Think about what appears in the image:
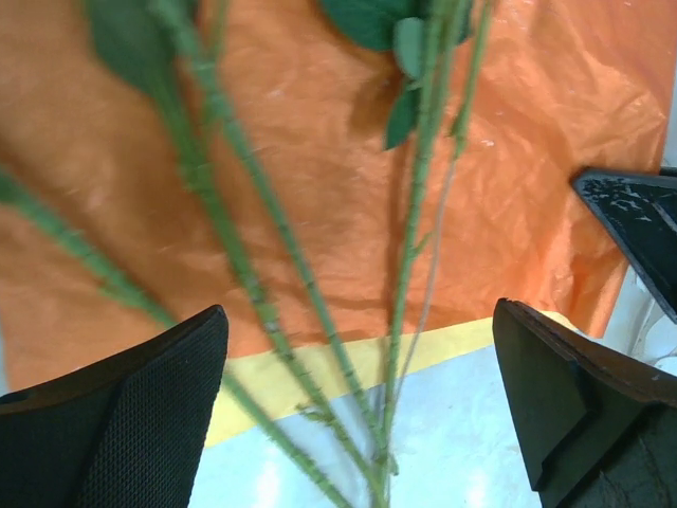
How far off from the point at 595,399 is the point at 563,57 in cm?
16.4

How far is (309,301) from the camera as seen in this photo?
19.1 centimetres

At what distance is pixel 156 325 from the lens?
0.549ft

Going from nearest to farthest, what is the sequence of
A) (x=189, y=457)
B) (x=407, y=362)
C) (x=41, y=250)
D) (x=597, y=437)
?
(x=597, y=437) → (x=189, y=457) → (x=41, y=250) → (x=407, y=362)

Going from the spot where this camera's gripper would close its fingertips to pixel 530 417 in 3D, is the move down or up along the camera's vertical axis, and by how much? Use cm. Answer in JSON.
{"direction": "down", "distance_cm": 2.5}

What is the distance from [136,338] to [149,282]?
0.84 inches

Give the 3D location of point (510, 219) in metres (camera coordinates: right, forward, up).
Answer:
(0.085, 0.222, 0.017)

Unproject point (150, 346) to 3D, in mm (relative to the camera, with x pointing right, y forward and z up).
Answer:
(-43, 109, -22)

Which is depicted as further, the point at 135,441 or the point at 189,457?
the point at 189,457

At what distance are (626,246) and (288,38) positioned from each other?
0.180 metres

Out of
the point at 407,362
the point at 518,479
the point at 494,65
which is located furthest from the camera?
the point at 518,479

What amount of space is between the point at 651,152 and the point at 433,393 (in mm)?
170

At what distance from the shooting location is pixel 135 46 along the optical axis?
12.7cm

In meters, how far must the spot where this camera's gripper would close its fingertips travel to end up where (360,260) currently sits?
0.049

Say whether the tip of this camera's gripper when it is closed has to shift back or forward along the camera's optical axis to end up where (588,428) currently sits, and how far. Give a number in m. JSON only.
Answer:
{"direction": "back", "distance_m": 0.060}

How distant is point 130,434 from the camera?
9.0 cm

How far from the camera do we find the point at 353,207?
18.6cm

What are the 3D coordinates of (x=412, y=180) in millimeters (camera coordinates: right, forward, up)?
(31, 190, 31)

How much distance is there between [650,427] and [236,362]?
0.487ft

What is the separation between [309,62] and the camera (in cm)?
16.0

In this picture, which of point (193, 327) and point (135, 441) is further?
point (193, 327)

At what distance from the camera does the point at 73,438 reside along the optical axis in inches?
2.87

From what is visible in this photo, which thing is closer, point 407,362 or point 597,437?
point 597,437

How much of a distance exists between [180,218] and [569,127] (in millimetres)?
179

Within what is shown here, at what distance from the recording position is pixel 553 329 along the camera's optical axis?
114mm

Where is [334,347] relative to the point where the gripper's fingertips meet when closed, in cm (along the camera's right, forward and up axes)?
(-1.1, 5.4, -2.2)

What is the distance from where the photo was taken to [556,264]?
9.39 inches
